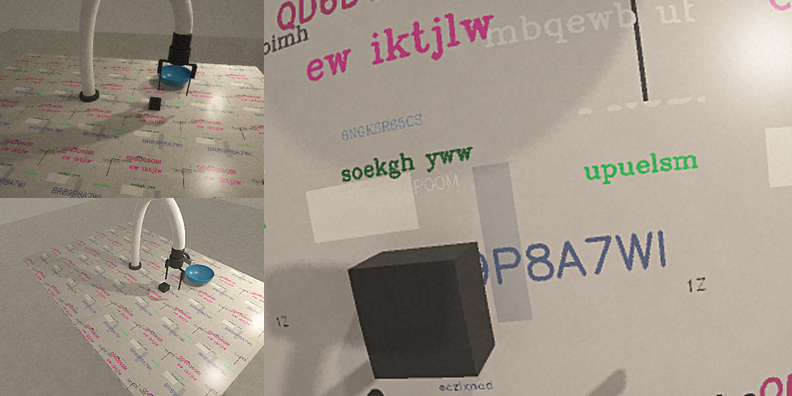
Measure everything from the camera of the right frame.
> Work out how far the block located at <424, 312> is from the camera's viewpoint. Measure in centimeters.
18.5 cm.
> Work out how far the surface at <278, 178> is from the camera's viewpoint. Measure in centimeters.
22.7 cm.
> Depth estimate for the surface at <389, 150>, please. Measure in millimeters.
215 mm.
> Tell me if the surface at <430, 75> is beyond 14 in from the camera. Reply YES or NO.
NO.
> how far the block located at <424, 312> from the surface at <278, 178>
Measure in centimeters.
11.0 cm.
